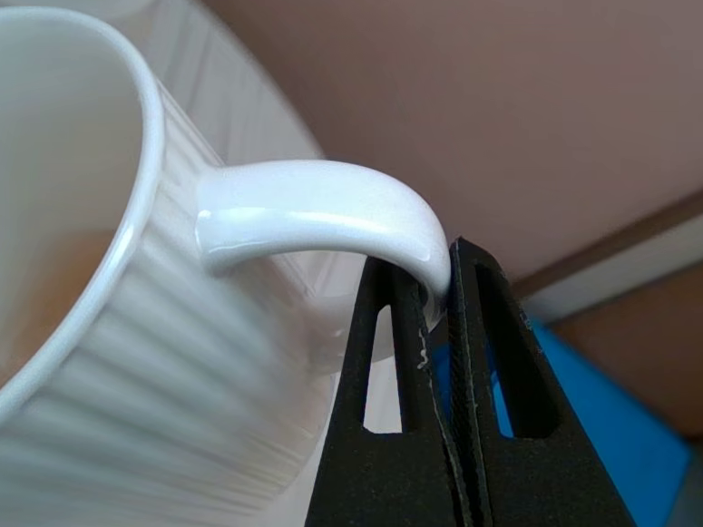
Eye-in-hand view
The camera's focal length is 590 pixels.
The range from the camera to the spot at pixel column 339, row 113 is 0.45 meters.
Ranking the spot at pixel column 601, row 216 and the spot at pixel column 418, row 17 by depth, the farther comes out as the spot at pixel column 601, row 216.
In this photo, of the spot at pixel column 55, row 186 and the spot at pixel column 361, row 11, the one closer to the camera is the spot at pixel column 55, row 186.
From where the picture was taken, the spot at pixel column 419, row 113 is about 0.44 meters away.
